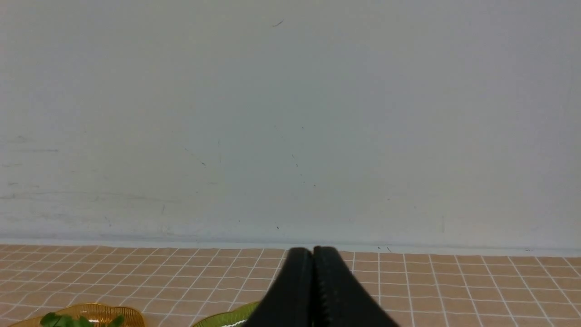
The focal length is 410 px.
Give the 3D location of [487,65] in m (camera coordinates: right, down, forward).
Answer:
(0.326, -0.184, 0.718)

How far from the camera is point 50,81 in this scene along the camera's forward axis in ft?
2.89

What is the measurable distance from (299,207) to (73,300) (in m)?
0.45

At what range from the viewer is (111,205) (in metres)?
0.95

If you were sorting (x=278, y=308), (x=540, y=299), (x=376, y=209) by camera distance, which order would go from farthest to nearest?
(x=376, y=209) > (x=540, y=299) > (x=278, y=308)

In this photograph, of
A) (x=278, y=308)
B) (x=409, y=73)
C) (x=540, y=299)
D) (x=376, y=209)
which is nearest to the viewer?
(x=278, y=308)

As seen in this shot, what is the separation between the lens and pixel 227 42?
30.91 inches

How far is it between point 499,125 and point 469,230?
211 mm

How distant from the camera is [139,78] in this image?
84.1 centimetres

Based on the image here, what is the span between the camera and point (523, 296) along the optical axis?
0.66 m

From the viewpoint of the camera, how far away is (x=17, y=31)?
2.814 feet

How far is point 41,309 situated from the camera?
27.72 inches

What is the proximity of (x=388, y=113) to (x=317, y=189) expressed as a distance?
0.685 feet

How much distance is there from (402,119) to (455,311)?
34.3 cm

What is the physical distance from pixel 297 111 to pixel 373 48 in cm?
18.3

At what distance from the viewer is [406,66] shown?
74.1cm

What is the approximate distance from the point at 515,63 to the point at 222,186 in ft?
1.98

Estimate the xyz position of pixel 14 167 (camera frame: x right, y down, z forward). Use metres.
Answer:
(-0.666, -0.008, 0.966)

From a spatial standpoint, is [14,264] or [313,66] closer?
[313,66]

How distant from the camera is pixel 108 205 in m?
0.95

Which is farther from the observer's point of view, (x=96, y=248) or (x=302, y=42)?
(x=96, y=248)

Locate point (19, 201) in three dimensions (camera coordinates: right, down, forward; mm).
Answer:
(-674, 74, 994)

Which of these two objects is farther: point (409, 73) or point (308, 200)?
point (308, 200)
